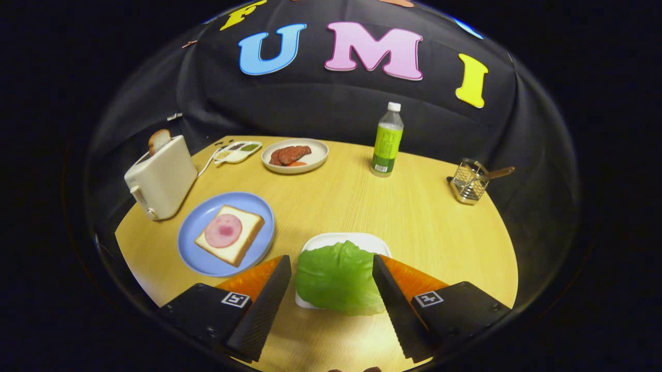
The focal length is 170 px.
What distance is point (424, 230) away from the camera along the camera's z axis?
287 mm

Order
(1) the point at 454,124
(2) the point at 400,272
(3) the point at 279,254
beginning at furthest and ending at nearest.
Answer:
1. (1) the point at 454,124
2. (3) the point at 279,254
3. (2) the point at 400,272

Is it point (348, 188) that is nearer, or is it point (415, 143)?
point (348, 188)

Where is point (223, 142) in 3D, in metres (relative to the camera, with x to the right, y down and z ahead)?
(-0.537, -0.277, 0.647)

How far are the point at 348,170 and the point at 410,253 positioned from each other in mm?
296

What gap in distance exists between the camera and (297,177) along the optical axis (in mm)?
423

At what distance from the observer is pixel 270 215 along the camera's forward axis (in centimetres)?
27.7

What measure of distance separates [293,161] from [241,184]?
0.538 ft

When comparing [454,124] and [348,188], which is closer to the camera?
[348,188]

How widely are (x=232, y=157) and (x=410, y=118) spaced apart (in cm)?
66.3

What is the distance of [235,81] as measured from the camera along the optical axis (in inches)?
20.30

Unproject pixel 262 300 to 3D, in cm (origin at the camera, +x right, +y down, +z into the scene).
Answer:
(-4.1, 7.0, 7.0)

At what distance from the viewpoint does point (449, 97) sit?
17.19 inches

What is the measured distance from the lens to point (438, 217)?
1.034 feet

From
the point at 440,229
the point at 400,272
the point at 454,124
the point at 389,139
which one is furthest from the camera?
the point at 454,124

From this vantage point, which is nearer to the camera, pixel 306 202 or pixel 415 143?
pixel 306 202

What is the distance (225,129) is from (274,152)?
0.523m

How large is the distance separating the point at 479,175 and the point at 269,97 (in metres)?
0.804

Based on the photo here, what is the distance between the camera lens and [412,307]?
6.1 centimetres

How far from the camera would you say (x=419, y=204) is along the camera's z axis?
35.1cm

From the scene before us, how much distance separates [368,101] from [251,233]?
60.6 cm

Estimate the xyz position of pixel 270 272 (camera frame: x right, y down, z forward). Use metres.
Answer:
(-0.051, 0.069, 0.110)

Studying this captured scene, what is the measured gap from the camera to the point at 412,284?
85mm
